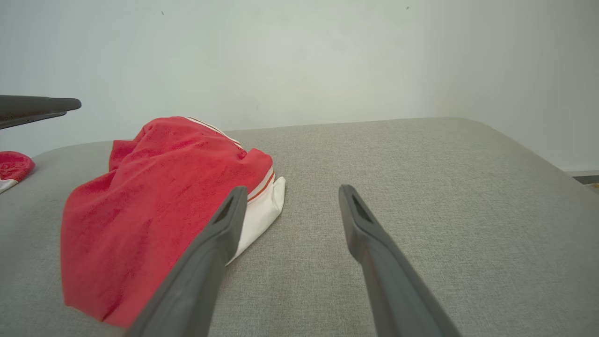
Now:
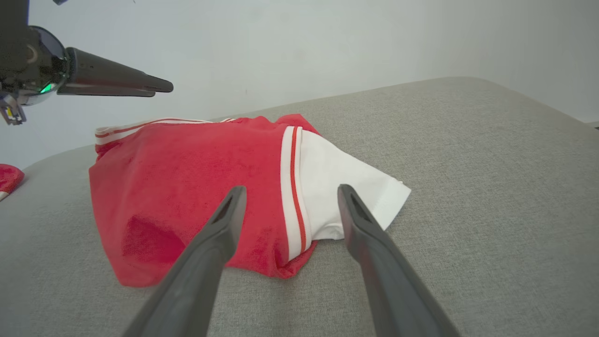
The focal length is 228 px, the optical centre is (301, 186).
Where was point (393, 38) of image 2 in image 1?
[401, 74]
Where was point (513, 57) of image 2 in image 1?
[511, 103]
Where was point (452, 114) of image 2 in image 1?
[449, 156]
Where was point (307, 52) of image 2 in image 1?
[319, 78]
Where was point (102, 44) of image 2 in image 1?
[126, 48]
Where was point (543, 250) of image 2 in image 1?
[519, 294]
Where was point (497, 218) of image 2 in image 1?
[481, 260]
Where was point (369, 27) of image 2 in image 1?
[380, 63]
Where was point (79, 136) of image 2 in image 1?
[89, 131]
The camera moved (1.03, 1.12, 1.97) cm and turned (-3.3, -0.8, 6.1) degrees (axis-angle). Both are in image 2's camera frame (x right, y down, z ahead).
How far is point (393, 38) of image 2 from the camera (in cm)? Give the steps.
In image 1: (401, 74)
Lens distortion: small
With the camera's turn undone = (401, 74) rotated by (3.3, 0.8, -6.1) degrees = (394, 46)
Parallax in y = 46 - 38 = 8 px, too small to triangulate
Depth: about 55.1 cm
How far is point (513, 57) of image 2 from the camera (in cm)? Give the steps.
In image 1: (511, 103)
Lens distortion: too large to triangulate
Depth: about 57.2 cm
